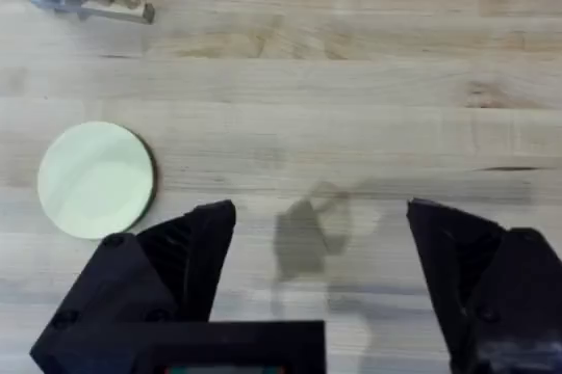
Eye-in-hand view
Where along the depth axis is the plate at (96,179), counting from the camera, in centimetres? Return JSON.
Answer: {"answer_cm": 37.8}
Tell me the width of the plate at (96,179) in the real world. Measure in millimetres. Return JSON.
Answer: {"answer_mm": 121}
